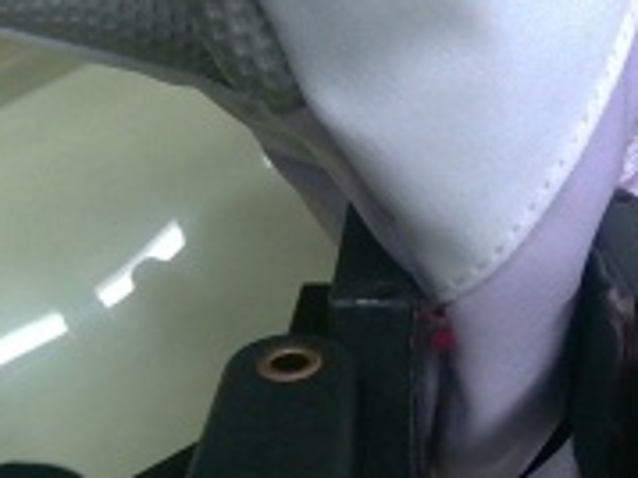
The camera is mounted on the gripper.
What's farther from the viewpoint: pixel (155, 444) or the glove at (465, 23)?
pixel (155, 444)
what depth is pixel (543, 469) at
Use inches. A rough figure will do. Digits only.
4
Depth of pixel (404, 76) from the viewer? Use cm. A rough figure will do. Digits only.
7
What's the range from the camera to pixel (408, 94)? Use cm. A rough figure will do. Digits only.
7
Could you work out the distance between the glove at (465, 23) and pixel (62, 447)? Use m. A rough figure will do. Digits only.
0.21
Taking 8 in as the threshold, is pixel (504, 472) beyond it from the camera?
No
